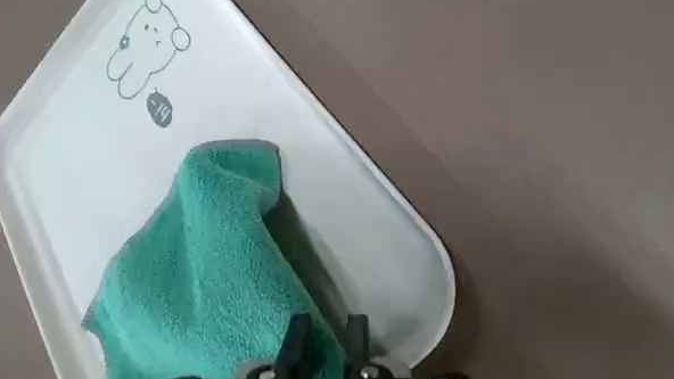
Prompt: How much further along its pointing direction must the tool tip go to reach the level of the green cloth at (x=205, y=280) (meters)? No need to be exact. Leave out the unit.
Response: 0.03

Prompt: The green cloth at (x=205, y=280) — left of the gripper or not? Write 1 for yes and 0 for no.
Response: 1

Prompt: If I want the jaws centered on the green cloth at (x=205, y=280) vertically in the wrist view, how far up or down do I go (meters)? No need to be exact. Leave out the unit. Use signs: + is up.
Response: 0.01

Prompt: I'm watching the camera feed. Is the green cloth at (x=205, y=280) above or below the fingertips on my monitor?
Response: above

